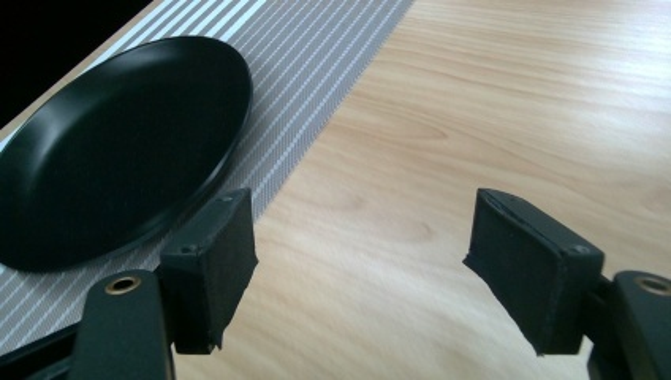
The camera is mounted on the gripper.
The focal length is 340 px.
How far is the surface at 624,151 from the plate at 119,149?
About 33.1 cm apart.
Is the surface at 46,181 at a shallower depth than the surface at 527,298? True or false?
false
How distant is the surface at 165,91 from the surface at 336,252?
Approximately 22.0 cm.
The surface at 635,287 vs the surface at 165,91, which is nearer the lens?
The surface at 635,287 is the nearer one.
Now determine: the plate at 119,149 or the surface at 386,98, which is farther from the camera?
Looks like the plate at 119,149.
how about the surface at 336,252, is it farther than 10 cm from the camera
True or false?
true
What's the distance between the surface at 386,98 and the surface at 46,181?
The distance is about 27.5 cm.
